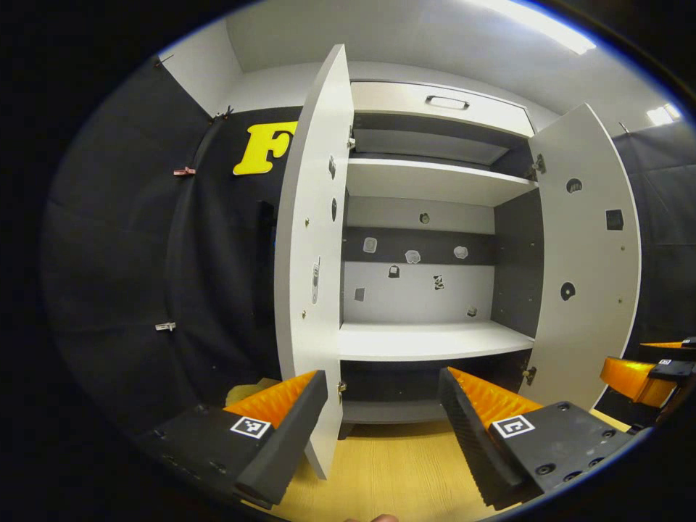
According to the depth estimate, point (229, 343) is 0.714 metres from the camera.
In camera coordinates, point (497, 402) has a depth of 0.073 metres.
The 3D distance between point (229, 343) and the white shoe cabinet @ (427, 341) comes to 0.668 metres.
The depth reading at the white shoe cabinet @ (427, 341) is 0.504 metres.
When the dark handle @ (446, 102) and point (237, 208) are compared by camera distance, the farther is point (237, 208).
